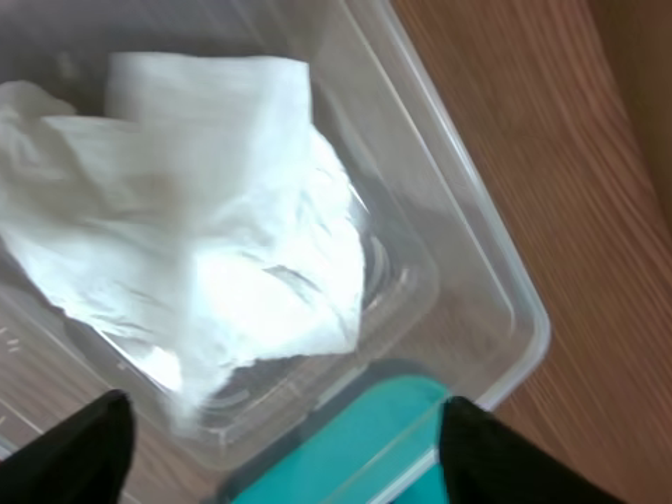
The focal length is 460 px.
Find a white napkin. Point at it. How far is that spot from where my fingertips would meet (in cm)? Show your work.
Where the fingertips would meet: pixel (284, 414), depth ≈ 9.5 cm
White napkin: pixel (164, 210), depth ≈ 20.2 cm
Ahead = object depth − fingertip depth = 20.2 − 9.5 = 10.7 cm
Right of the fingertips ≈ -5.4 cm
Down from the fingertips ≈ -5.3 cm
Distance = √(ahead² + right² + down²) = √(10.7² + (-5.4)² + (-5.3)²) = 13.1 cm
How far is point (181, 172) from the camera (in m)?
0.200
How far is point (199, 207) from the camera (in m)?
0.207
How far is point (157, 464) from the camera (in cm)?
28.1
